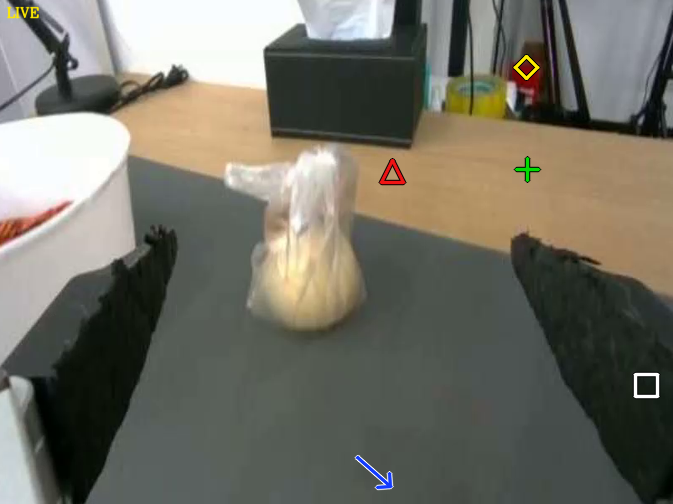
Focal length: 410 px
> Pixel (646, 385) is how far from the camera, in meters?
0.083 m
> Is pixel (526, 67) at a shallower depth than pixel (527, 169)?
no
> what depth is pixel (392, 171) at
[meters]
0.473 m
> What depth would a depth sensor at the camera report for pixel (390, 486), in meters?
0.226 m
